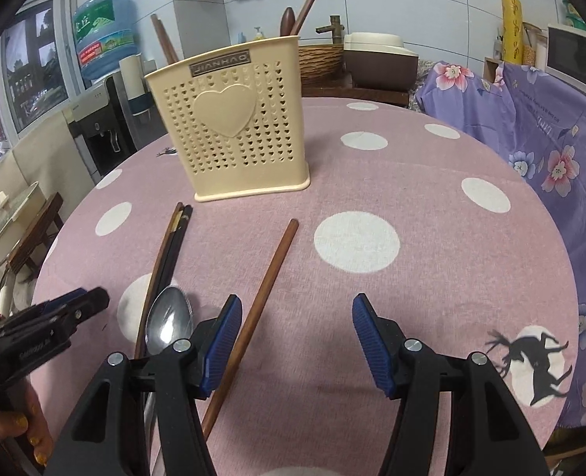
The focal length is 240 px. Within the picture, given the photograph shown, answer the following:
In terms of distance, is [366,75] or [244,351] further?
[366,75]

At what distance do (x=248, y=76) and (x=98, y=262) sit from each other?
25.5 cm

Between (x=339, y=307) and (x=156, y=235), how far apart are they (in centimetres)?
19.9

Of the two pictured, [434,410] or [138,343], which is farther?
[138,343]

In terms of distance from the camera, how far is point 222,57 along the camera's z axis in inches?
5.76

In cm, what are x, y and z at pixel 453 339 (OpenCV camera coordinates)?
(10.5, 6.7, 12.1)

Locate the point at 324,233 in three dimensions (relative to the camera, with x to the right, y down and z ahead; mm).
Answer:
(27, -3, 201)

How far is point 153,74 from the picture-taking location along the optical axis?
0.147 meters

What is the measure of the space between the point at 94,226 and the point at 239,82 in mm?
294

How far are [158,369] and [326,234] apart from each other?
0.164 meters

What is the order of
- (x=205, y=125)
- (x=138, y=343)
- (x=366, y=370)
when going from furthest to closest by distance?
(x=205, y=125) → (x=138, y=343) → (x=366, y=370)

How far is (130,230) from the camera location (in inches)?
9.53

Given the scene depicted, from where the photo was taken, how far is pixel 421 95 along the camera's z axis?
55.0 cm

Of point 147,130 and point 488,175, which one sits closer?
point 488,175

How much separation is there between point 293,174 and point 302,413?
209mm

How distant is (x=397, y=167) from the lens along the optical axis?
0.867 feet

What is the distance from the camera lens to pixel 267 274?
0.174 metres

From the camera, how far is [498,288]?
0.445 feet

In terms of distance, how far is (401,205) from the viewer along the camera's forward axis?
0.215 metres

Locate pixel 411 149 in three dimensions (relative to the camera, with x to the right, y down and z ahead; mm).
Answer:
(168, -127, 295)

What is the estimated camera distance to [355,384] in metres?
0.116

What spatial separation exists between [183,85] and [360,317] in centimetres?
21.9

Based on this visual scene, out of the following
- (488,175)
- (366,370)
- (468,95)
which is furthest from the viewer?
(468,95)
